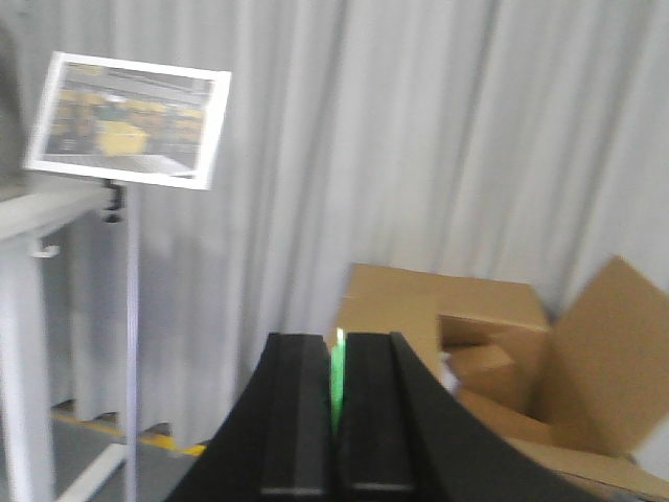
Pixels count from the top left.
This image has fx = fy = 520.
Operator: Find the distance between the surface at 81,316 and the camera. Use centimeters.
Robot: Its depth is about 153.0 centimeters.
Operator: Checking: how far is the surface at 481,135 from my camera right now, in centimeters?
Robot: It's roughly 124.1 centimeters from the lens.
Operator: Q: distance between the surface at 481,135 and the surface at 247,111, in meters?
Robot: 0.564 meters
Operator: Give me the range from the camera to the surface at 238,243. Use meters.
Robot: Roughly 1.356 meters.
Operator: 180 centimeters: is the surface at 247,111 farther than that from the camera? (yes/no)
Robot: No
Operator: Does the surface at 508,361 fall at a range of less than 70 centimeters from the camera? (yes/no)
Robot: No
